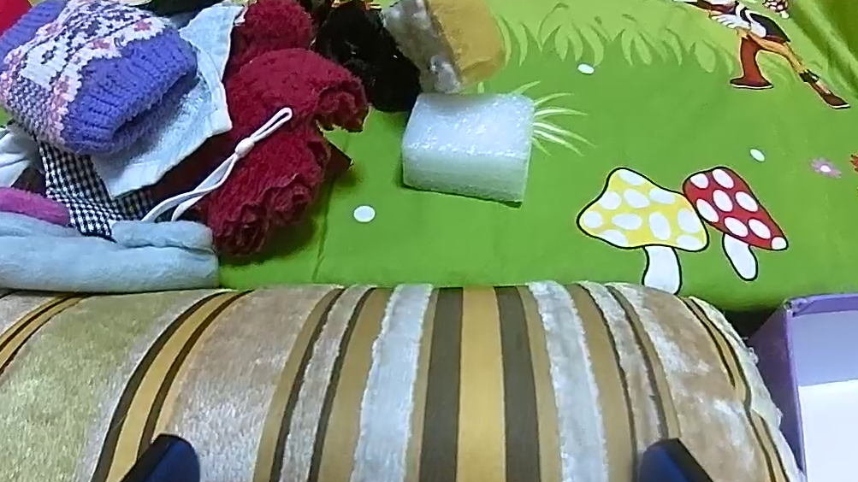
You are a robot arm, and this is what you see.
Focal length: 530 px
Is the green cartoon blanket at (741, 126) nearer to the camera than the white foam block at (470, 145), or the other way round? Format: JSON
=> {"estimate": "white foam block"}
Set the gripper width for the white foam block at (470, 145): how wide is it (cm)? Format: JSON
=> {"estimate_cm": 5.7}
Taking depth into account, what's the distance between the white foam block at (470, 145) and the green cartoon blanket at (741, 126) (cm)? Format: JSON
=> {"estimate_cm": 18.7}
